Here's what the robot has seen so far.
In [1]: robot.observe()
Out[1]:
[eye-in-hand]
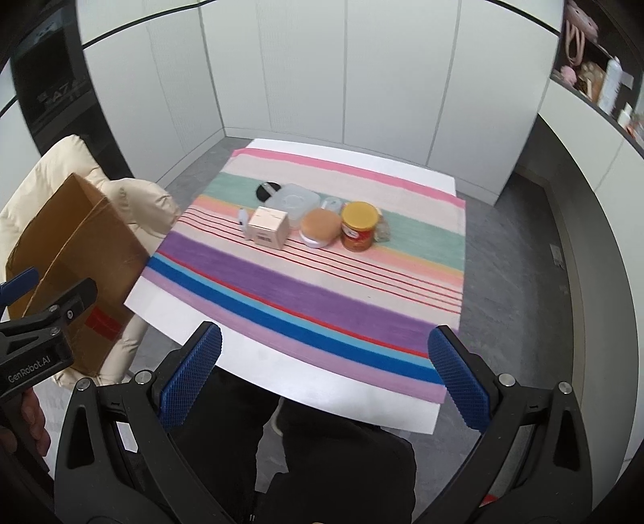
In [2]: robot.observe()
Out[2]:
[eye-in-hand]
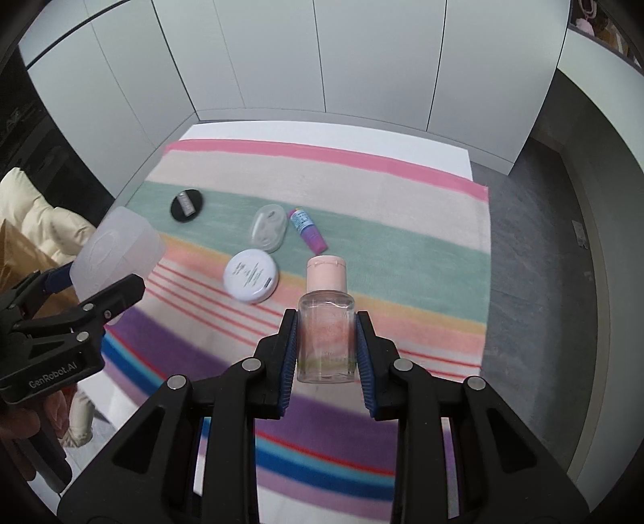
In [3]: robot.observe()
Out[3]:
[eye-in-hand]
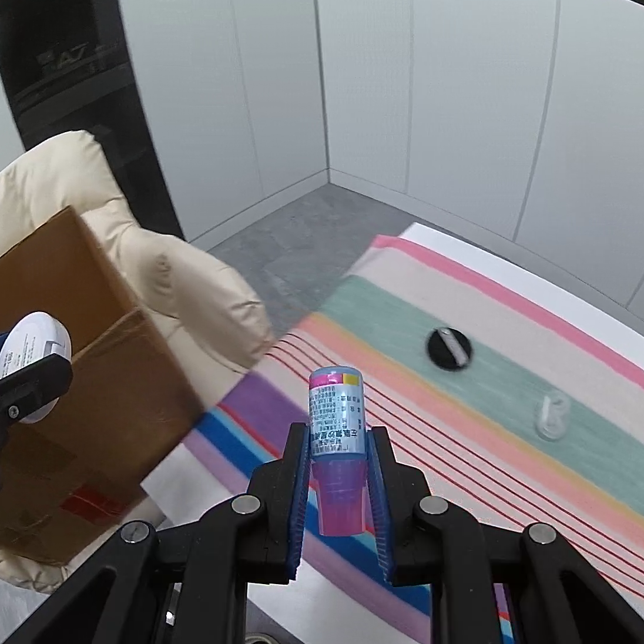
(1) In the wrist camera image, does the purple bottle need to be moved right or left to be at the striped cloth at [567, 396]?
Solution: right
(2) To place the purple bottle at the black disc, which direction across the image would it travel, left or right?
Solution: right
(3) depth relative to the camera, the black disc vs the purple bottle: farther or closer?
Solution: farther
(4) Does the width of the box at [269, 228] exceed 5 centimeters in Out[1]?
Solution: yes
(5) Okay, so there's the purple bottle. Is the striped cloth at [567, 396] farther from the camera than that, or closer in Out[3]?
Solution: farther
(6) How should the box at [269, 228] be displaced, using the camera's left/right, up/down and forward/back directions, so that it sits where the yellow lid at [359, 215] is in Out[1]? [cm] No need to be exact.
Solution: right: 14 centimeters, up: 2 centimeters and back: 0 centimeters
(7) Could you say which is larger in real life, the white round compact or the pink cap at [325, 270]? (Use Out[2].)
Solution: the white round compact
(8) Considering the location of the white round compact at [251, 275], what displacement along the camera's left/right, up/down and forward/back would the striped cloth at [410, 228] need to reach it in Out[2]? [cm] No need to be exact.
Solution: left: 17 centimeters, down: 5 centimeters and back: 3 centimeters
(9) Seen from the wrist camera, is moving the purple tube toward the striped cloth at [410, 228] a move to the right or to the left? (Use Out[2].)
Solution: right
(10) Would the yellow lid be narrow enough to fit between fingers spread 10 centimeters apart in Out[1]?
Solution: yes
